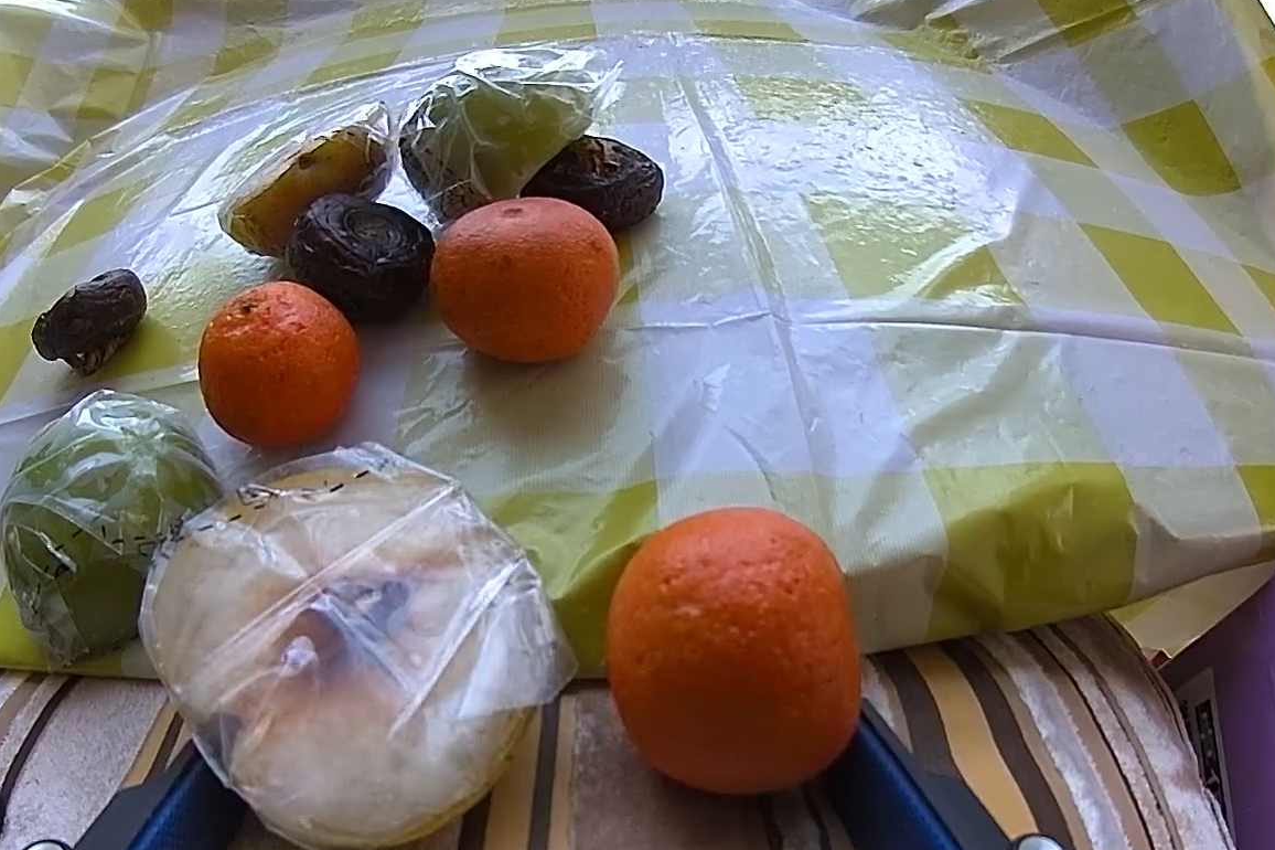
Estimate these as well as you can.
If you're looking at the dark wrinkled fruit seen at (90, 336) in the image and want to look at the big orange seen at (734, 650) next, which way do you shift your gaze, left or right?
Right
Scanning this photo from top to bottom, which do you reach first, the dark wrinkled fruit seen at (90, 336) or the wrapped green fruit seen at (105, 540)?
The dark wrinkled fruit
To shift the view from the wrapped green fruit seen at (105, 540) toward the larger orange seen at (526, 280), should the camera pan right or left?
Right
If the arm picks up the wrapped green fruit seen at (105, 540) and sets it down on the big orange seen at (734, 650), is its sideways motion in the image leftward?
No
